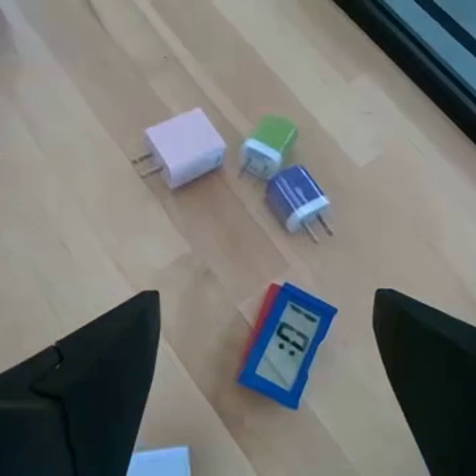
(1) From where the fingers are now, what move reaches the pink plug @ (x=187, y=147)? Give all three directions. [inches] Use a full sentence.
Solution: Measured from the fingertips in the gripper frame, the pink plug @ (x=187, y=147) lies 2 inches to the left, 0 inches up and 8 inches forward.
